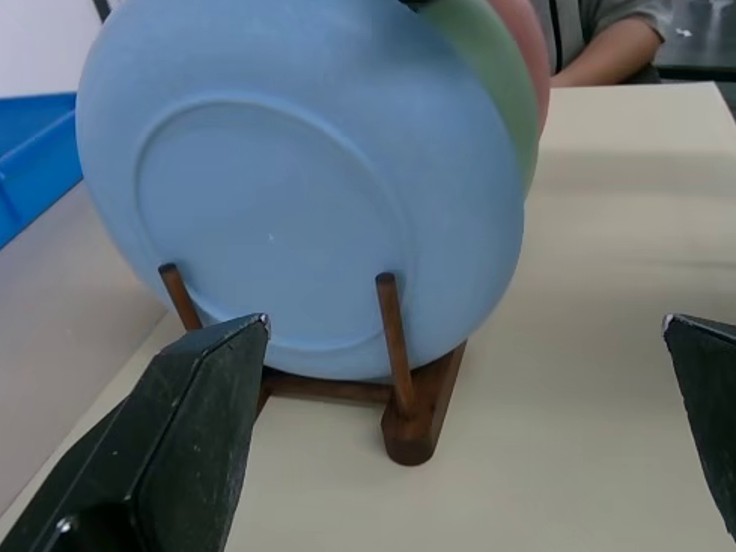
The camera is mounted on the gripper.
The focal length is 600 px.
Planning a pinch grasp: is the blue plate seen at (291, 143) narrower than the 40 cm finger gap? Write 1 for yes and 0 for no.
1
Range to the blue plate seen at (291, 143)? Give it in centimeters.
20.4 cm.
